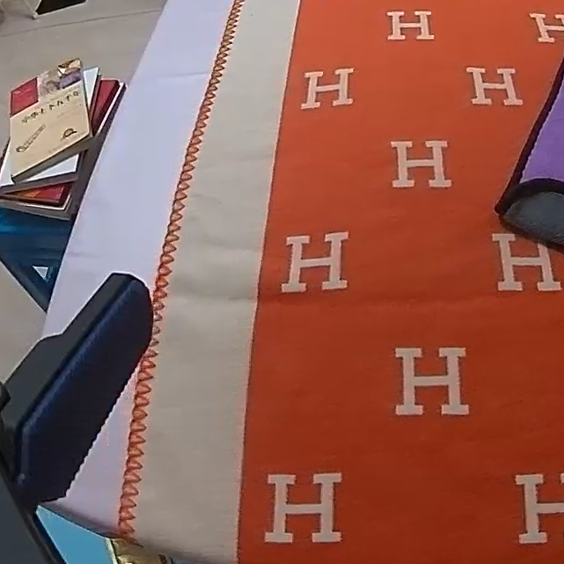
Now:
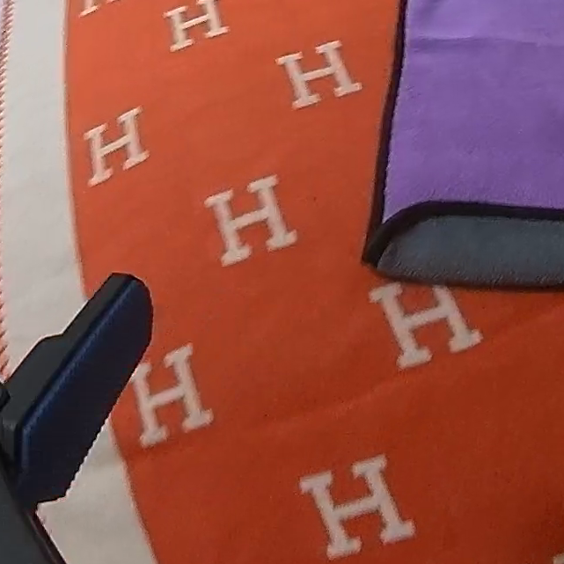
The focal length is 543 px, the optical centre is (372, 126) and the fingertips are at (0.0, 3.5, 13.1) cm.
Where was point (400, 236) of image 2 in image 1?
[525, 198]
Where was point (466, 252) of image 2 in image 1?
out of view
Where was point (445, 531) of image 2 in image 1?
[491, 420]
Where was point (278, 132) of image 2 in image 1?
[456, 114]
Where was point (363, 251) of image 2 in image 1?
[496, 204]
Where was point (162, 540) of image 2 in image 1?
[260, 367]
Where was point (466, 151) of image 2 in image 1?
out of view
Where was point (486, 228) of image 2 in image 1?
out of view
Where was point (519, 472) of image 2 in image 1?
[559, 392]
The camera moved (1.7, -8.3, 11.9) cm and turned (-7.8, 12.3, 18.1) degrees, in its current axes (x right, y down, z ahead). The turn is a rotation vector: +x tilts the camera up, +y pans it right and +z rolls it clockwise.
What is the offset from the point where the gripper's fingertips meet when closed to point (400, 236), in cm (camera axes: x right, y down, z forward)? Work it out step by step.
In image 1: (525, 198)
Lens distortion: small
Corrected for the turn = (525, 198) rotated by (7.8, -12.3, -18.1) degrees = (409, 92)
Shift in y = 92 - 236 = -144 px
Pixels from centre = 92 - 126 = -34 px
Depth = (focal length * move down - pixels from centre * move ahead) / shift = (543 * (-8.3) - (-34) * 11.9) / (-144) = (-4506.9 - (-404.6)) / (-144) = -4102.3 / (-144) = 28.5 cm
Right of the camera = (x - centre x) * depth / focal length = (400 - 372) * 28.5 / 543 = 1.5 cm
Down from the camera = (y - centre y) * depth / focal length = (236 - 126) * 28.5 / 543 = 5.8 cm
From the fingertips = (right, down, depth) - fingertips = (1.5, 5.8, 28.5) - (0.0, 3.5, 13.1) = (1.5, 2.3, 15.4) cm
If I closed now, would that point be between the fingertips? no
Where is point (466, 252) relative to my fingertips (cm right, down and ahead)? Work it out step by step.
In image 1: out of view, so can't triangulate
Depth ≈ 27.8 cm
Right of the camera ≈ 5.0 cm
Down from the camera ≈ 6.7 cm
From the fingertips = (right, down, depth) - fingertips = (5.0, 6.7, 27.8) - (0.0, 3.5, 13.1) = (5.0, 3.2, 14.7) cm
If I closed now, would that point be between the fingertips? no
